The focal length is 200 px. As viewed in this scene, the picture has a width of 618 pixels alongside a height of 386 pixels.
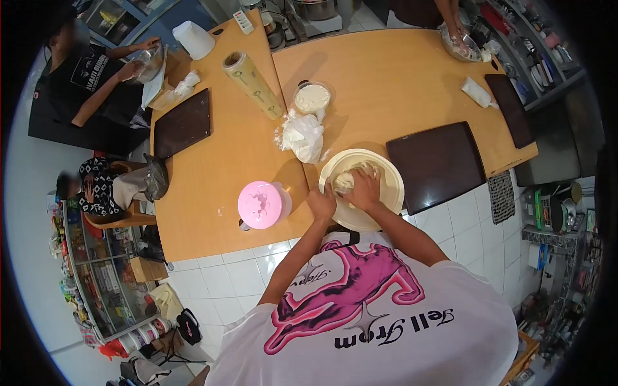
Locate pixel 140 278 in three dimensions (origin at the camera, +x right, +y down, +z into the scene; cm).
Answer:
(-161.6, 80.3, 123.9)

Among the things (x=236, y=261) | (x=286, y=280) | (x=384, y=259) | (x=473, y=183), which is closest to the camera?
(x=384, y=259)

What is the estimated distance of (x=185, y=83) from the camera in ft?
2.153

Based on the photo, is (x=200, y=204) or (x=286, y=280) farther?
(x=200, y=204)

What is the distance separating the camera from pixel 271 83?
65.5 cm

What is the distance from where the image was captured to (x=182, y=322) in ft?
4.558

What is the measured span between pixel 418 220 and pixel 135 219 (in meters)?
2.169

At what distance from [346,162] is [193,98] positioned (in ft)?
2.408

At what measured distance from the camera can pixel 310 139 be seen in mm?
487

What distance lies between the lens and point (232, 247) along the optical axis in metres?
0.634

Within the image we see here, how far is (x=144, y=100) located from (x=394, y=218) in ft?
3.654

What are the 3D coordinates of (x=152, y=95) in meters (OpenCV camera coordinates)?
(-0.711, -0.449, 0.596)

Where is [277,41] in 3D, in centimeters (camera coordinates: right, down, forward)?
(-25.5, -125.0, 124.5)

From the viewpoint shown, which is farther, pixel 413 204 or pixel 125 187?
pixel 125 187

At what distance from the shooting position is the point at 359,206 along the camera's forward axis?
0.506 m

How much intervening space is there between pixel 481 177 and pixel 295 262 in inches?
27.44

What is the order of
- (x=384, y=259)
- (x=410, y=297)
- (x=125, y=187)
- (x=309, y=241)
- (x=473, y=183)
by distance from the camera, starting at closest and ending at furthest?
1. (x=410, y=297)
2. (x=384, y=259)
3. (x=309, y=241)
4. (x=473, y=183)
5. (x=125, y=187)

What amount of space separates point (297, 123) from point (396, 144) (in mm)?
315

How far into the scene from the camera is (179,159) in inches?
27.48

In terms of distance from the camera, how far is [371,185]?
50.7 centimetres

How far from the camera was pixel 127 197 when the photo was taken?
0.984 metres

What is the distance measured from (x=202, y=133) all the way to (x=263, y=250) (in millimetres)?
972

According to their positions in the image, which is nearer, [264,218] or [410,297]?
[410,297]
